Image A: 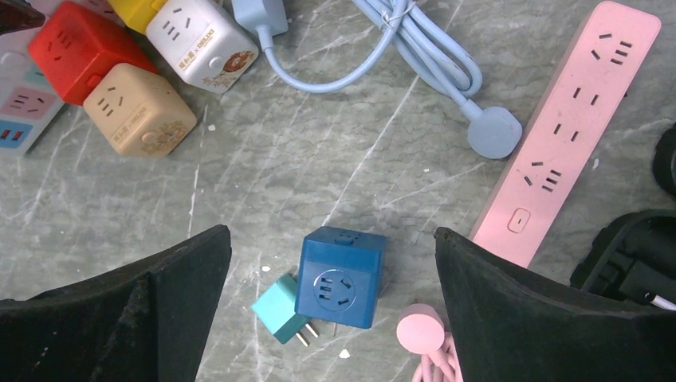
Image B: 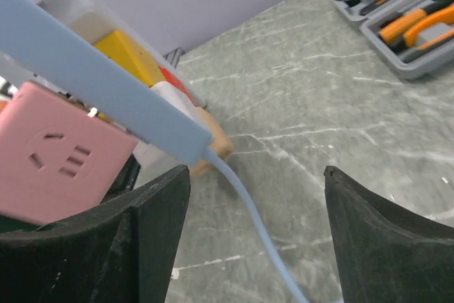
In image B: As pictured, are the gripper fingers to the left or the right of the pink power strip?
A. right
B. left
A. right
